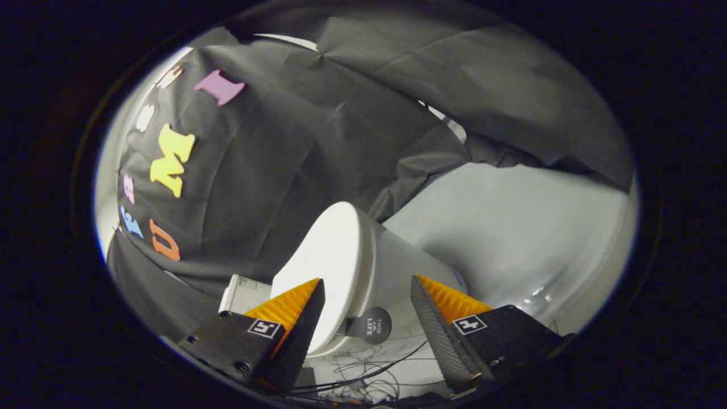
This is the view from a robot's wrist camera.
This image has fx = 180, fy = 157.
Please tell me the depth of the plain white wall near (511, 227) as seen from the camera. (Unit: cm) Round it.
Somewhere near 41 centimetres.
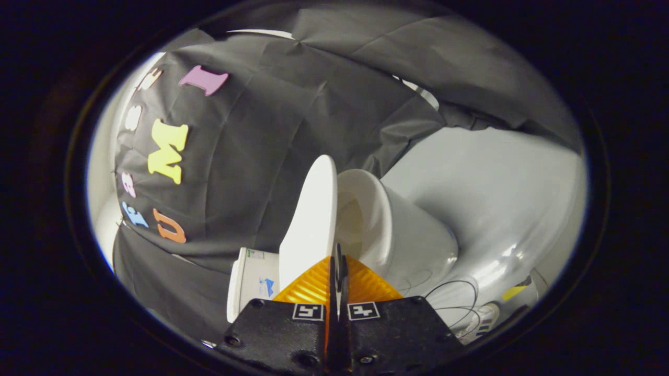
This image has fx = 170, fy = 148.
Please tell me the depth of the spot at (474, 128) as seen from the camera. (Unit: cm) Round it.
Somewhere near 48 centimetres.
